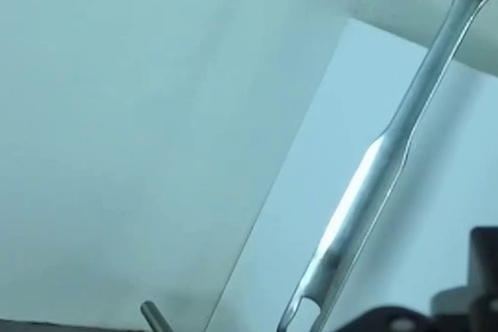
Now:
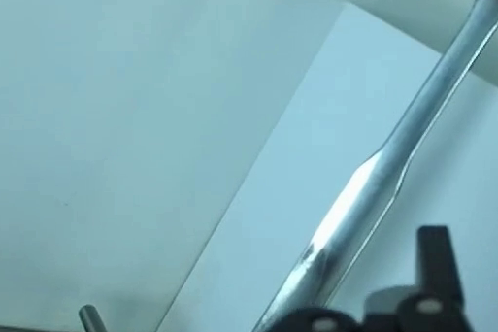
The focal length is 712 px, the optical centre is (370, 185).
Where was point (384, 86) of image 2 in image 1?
[388, 85]
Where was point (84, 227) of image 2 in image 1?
[140, 233]
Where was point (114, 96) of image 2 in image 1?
[157, 115]
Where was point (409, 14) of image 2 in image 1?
[406, 23]
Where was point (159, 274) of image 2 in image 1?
[206, 272]
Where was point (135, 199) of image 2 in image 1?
[181, 205]
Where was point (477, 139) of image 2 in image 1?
[470, 118]
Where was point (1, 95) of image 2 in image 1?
[64, 121]
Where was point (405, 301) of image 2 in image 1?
on the gripper
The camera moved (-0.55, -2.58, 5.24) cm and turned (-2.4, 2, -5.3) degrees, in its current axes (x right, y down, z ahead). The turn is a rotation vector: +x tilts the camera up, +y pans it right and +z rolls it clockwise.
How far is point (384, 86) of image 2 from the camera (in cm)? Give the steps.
In image 1: (388, 85)
Lens distortion: small
Corrected for the turn = (388, 85) rotated by (2.4, -2, 5.3) degrees = (374, 55)
Parallax in y = 55 - 86 = -31 px
Pixels from centre = 55 - 185 = -130 px
Depth = (focal length * move down - pixels from centre * move ahead) / parallax = (712 * (-2.58) - (-130) * 5.24) / (-31) = (-1836.96 - (-681.2)) / (-31) = -1155.76 / (-31) = 37.3 cm
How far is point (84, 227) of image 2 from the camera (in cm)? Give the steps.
In image 1: (140, 233)
Lens distortion: small
Corrected for the turn = (140, 233) rotated by (2.4, -2, 5.3) degrees = (110, 181)
Parallax in y = 181 - 227 = -46 px
Pixels from centre = 181 - 185 = -4 px
Depth = (focal length * move down - pixels from centre * move ahead) / parallax = (712 * (-2.58) - (-4) * 5.24) / (-46) = (-1836.96 - (-20.96)) / (-46) = -1816 / (-46) = 39.5 cm
